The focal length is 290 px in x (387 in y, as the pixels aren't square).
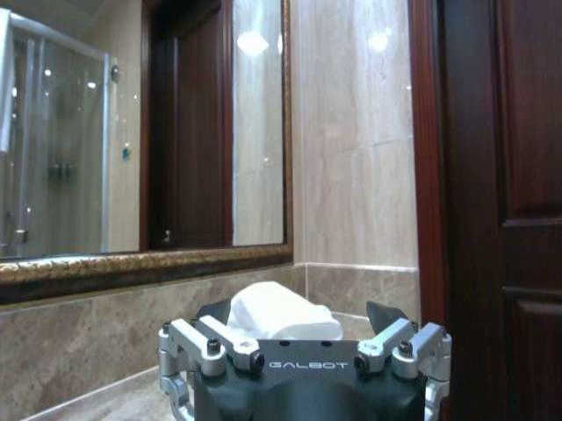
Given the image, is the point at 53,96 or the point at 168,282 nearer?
the point at 168,282

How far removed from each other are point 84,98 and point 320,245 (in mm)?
2064

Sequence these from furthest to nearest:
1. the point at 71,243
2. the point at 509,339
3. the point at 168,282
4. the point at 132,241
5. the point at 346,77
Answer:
the point at 71,243
the point at 132,241
the point at 346,77
the point at 509,339
the point at 168,282

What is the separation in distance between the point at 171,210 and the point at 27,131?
1.121 metres

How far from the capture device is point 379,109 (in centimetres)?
90.5

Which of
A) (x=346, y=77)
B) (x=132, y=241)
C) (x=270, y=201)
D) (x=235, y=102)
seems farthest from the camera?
(x=132, y=241)

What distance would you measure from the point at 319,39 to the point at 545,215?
0.802 metres

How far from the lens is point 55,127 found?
6.565 feet

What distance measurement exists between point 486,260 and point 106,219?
216.7 cm

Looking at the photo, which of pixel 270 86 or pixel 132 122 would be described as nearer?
pixel 270 86

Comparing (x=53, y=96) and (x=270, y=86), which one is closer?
(x=270, y=86)

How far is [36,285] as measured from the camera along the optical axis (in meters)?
0.428

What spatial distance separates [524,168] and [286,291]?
675 millimetres

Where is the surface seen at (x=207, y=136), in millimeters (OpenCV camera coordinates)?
(-398, -315, 1521)

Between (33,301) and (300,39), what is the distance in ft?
3.353

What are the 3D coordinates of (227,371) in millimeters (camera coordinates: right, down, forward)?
(-23, 49, 119)

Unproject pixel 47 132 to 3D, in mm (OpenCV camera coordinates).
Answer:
(-1618, -428, 1969)

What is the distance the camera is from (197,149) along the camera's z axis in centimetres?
157.4

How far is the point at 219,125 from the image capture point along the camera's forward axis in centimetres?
142.0

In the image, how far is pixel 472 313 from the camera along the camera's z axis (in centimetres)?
79.3

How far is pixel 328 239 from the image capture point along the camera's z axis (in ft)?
3.200

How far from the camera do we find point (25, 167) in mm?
1889

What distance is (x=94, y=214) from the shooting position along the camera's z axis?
80.87 inches
